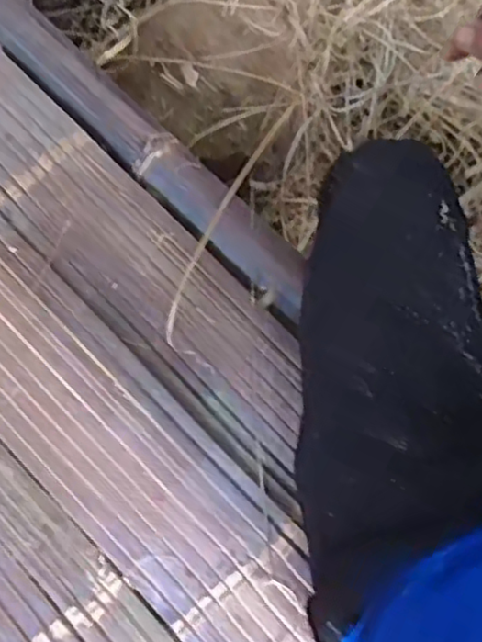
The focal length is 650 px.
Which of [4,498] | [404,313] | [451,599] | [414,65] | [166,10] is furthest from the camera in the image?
[414,65]

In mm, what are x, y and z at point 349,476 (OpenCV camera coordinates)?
(83, 121, 512)

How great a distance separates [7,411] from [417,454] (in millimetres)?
380

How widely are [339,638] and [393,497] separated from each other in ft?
0.352

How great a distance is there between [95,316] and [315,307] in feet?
0.731

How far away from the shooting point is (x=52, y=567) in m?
0.603

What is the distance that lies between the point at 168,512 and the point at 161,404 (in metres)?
0.100

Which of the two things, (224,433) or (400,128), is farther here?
(400,128)

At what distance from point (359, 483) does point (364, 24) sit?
0.661m

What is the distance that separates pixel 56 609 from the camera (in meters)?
0.595

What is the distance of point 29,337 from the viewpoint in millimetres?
631

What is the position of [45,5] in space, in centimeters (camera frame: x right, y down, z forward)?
(-32.6, -52.4, 106.1)

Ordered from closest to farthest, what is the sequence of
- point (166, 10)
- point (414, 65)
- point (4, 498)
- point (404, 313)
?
point (404, 313) < point (4, 498) < point (166, 10) < point (414, 65)

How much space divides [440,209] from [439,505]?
0.243 m

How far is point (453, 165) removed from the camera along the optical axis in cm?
101.3

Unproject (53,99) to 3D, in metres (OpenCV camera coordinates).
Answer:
(-0.204, -0.241, 0.695)

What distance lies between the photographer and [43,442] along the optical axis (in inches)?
24.34

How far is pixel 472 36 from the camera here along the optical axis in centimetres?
49.0

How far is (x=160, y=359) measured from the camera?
63.6cm

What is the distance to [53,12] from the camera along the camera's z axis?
103.0cm

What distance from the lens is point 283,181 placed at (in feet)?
3.211

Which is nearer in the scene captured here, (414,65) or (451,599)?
(451,599)
